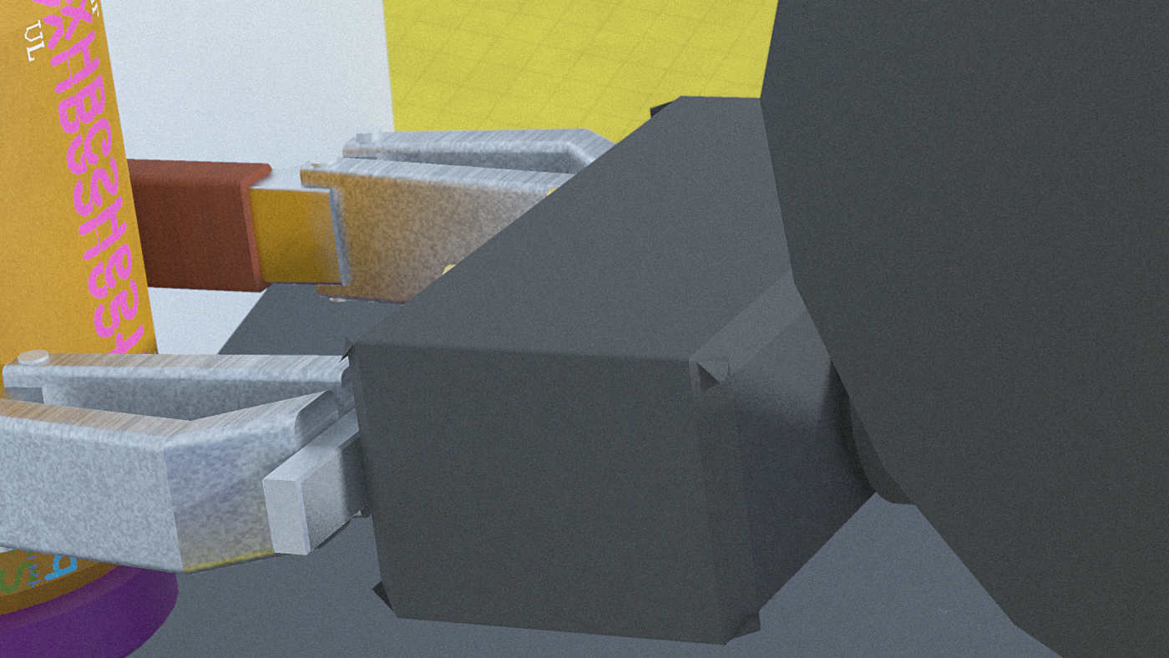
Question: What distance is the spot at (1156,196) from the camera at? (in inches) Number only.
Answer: 15.2

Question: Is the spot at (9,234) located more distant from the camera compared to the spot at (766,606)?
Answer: Nope

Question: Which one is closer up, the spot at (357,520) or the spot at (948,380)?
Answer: spot at (948,380)

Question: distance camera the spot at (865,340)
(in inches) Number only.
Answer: 17.0

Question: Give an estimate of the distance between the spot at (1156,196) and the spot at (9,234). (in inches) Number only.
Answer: 13.0

